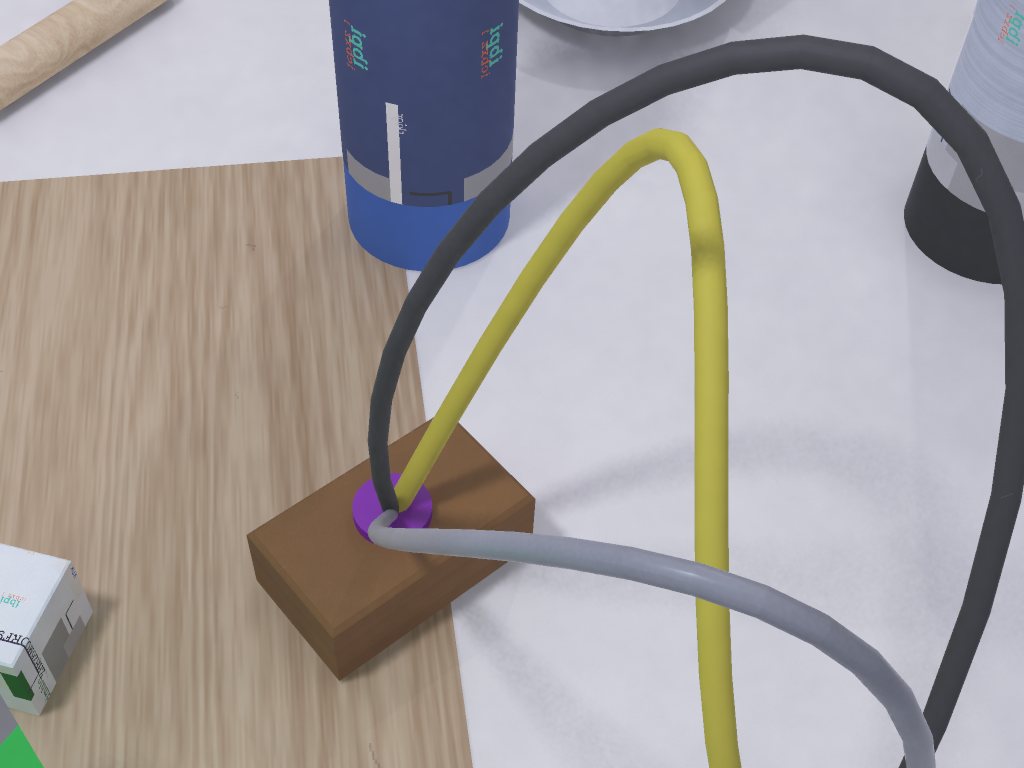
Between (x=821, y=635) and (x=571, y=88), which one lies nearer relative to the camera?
(x=821, y=635)

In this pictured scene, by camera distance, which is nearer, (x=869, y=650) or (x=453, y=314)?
(x=869, y=650)

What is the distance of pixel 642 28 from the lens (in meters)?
0.686

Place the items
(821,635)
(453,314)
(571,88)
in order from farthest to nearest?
(571,88) → (453,314) → (821,635)

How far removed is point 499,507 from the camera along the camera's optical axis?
482 millimetres

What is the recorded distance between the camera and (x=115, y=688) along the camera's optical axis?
47.2 centimetres

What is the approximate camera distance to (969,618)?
0.302 meters

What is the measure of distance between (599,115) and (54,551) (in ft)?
1.069

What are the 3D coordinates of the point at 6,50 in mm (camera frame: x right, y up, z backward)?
(-248, 164, -654)

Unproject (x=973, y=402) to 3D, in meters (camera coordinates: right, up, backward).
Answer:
(0.196, -0.008, -0.567)

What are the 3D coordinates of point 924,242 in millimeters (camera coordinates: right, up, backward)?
(192, 66, -619)

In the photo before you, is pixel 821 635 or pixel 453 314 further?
pixel 453 314

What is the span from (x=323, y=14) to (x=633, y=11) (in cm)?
16.9

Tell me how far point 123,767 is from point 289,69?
0.380 metres

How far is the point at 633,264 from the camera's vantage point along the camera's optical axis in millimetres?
612

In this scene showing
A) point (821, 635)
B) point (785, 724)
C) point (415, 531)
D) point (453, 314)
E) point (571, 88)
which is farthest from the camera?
point (571, 88)

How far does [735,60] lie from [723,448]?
3.77 inches

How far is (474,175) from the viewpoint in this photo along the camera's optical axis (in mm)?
568

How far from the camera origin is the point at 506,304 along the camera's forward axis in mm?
417

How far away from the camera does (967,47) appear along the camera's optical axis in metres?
0.557

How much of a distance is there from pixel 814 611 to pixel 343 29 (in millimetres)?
398

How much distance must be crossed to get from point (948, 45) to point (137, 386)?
46.6 cm

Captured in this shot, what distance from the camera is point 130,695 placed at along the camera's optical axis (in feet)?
1.542
